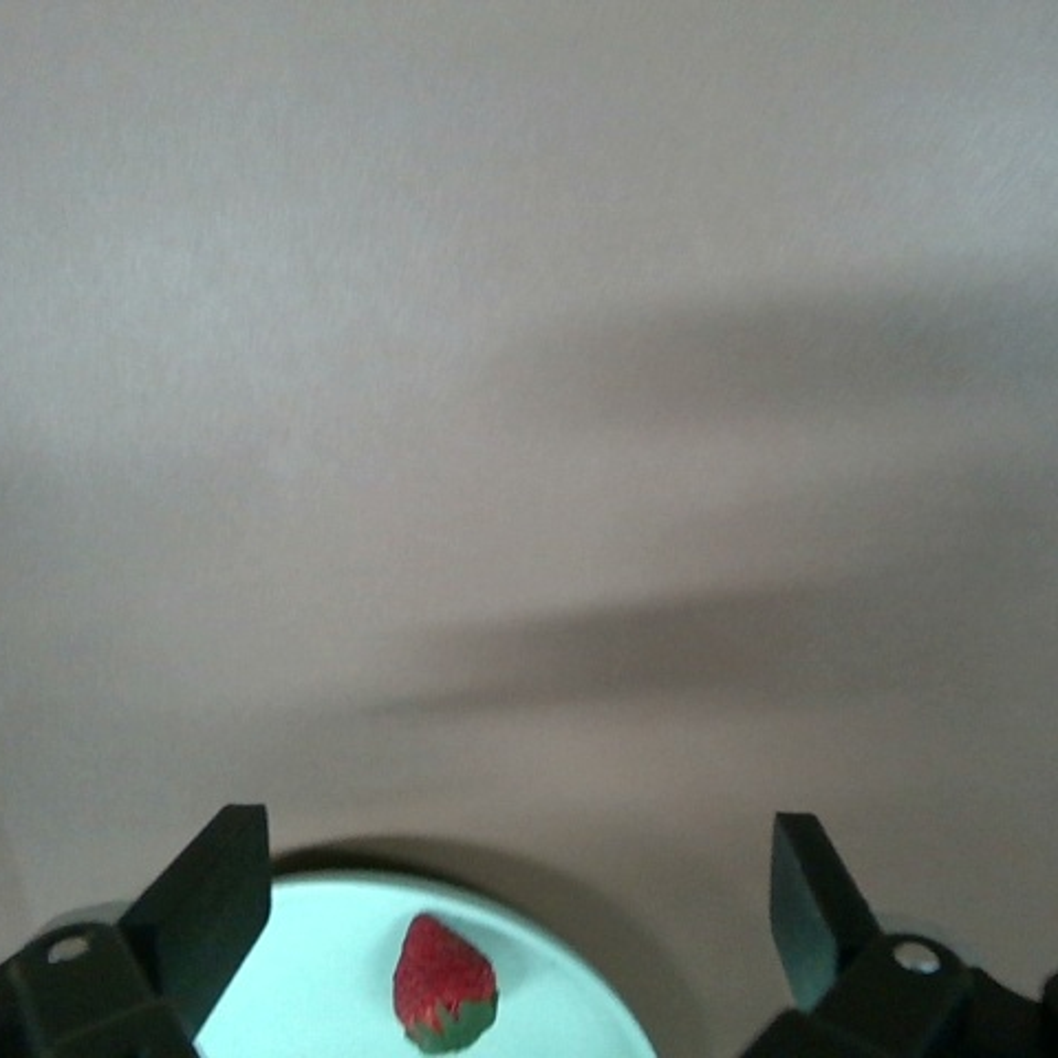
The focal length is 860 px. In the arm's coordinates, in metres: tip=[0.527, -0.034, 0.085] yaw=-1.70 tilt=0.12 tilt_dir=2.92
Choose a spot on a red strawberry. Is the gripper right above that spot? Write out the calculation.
Red strawberry: pixel (444, 979)
Where the gripper would land: (543, 684)
Offset right in the image ≈ -0.031 m
Offset up in the image ≈ -0.085 m
Image right, in the arm's axes = (cos(yaw), sin(yaw)) = (cos(-1.70), sin(-1.70)) = (-0.129, -0.992)
Image up, in the arm's axes = (-sin(yaw), cos(yaw)) = (0.992, -0.129)
Move = offset right × image right + offset up × image up = -0.031 × (-0.129, -0.992) + (-0.085) × (0.992, -0.129) = (-0.080, 0.042) m
Target = tip + move = (0.527, -0.034) + (-0.080, 0.042) = (0.447, 0.008) m
Length of the move = √((-0.080)² + 0.042²) = 0.090 m
Lined up (within 0.02 m)? 0.090 ≥ 0.02, so no
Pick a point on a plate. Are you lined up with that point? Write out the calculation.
Plate: pixel (311, 990)
Where the gripper would land: (543, 684)
Offset right in the image ≈ -0.079 m
Offset up in the image ≈ -0.105 m
Image right, in the arm's axes = (cos(yaw), sin(yaw)) = (cos(-1.70), sin(-1.70)) = (-0.129, -0.992)
Image up, in the arm's axes = (-sin(yaw), cos(yaw)) = (0.992, -0.129)
Move = offset right × image right + offset up × image up = -0.079 × (-0.129, -0.992) + (-0.105) × (0.992, -0.129) = (-0.094, 0.092) m
Target = tip + move = (0.527, -0.034) + (-0.094, 0.092) = (0.433, 0.058) m
Length of the move = √((-0.094)² + 0.092²) = 0.132 m
Lined up (within 0.02 m)? 0.132 ≥ 0.02, so no
